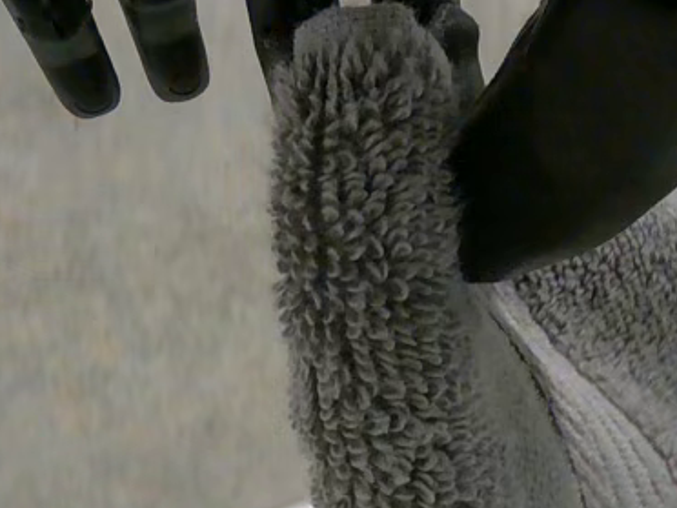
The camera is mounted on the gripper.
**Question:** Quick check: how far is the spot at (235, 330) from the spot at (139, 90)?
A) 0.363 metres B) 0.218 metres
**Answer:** B

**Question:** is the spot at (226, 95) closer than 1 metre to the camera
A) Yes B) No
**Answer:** A

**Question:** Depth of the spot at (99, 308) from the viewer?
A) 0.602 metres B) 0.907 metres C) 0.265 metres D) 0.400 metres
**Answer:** A

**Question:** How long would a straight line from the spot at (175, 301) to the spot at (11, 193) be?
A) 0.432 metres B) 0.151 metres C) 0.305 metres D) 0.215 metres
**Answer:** B

